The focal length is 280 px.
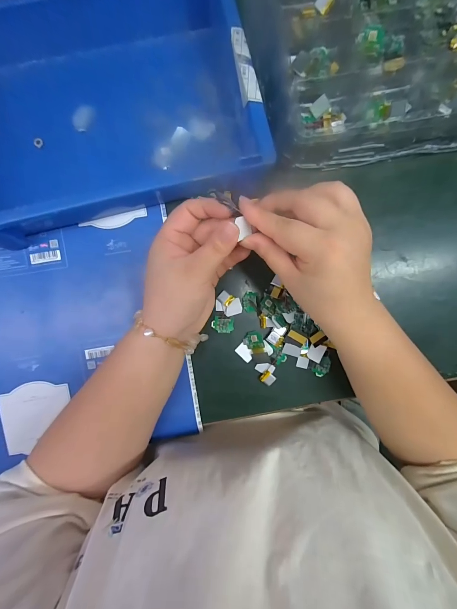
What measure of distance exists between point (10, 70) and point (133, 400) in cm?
37.4

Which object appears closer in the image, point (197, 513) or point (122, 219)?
point (197, 513)

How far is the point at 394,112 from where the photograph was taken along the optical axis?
0.290 m

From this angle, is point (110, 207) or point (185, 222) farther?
point (110, 207)

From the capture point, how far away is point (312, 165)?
1.015 feet

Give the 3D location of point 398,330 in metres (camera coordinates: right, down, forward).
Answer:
(0.155, 0.024, 0.259)

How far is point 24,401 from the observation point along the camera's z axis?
31.9cm

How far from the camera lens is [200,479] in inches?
8.74

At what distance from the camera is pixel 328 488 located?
21.3 centimetres

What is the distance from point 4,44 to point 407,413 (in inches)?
21.53

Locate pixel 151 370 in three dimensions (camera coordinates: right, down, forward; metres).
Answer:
(-0.068, 0.059, 0.251)

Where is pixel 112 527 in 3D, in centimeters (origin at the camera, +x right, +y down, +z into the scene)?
(-8.1, 15.6, 19.7)

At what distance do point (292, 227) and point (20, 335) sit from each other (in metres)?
0.317

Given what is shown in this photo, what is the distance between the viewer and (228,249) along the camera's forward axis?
227 mm

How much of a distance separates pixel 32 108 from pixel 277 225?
0.978ft

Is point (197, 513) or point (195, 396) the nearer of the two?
point (197, 513)

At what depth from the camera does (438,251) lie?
13.61 inches

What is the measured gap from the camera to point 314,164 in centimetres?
30.9

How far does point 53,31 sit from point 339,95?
314 millimetres

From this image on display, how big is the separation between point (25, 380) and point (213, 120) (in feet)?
1.176

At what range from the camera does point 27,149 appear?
29.7 cm
